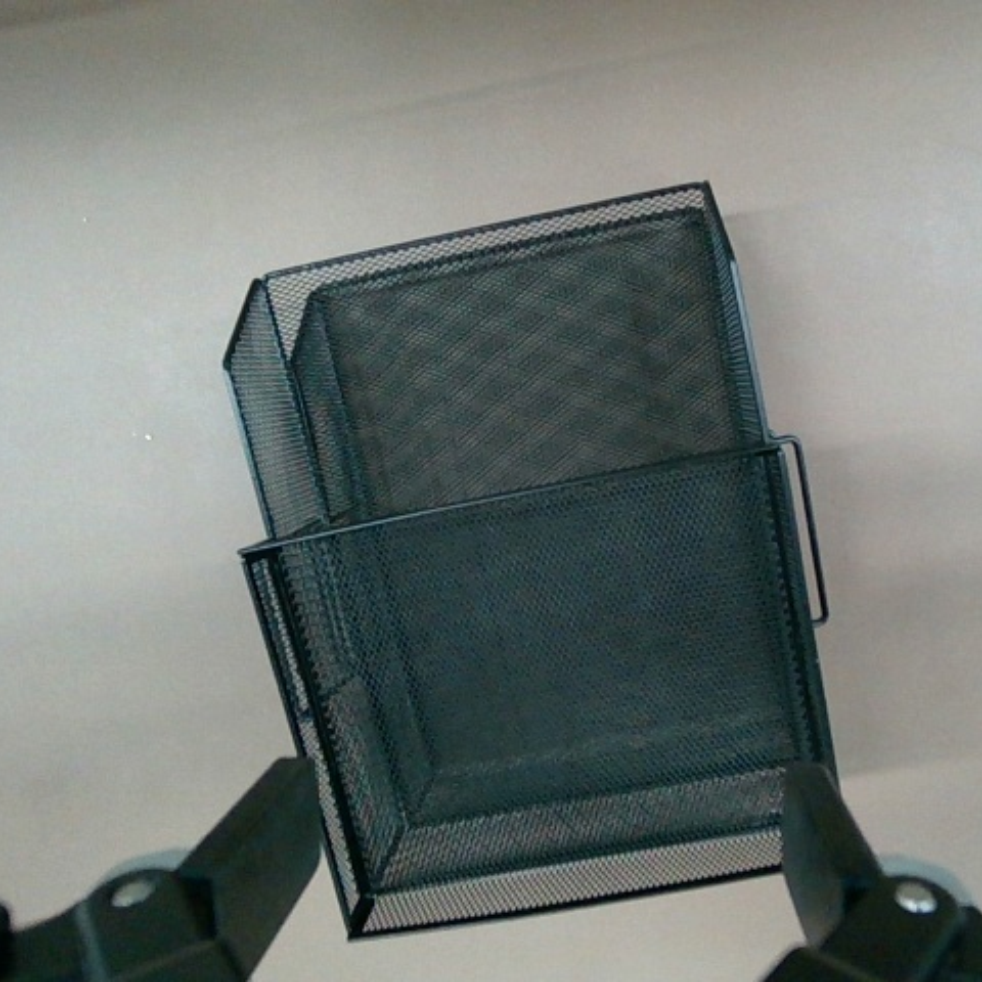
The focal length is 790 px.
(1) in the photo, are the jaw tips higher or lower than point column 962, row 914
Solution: higher
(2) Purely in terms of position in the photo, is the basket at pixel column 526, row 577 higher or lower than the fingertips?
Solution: higher
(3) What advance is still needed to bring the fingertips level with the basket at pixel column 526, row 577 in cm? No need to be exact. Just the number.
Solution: 34
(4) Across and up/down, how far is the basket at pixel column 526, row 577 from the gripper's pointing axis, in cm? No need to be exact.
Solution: left by 4, then down by 3
